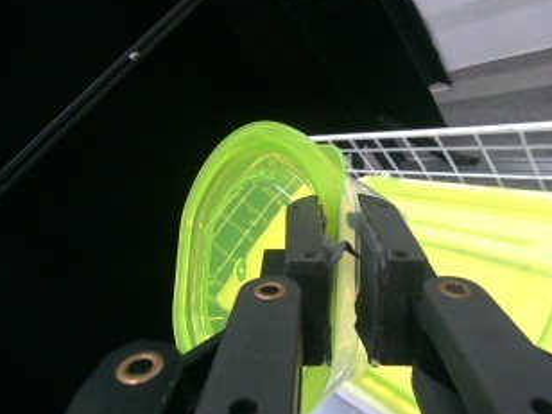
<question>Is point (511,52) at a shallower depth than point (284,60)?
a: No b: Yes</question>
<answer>a</answer>
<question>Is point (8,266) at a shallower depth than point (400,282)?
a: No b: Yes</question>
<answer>a</answer>
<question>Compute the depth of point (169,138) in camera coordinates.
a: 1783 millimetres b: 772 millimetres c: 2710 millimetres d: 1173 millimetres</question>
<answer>d</answer>
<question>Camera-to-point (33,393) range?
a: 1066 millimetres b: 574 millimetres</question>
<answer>a</answer>
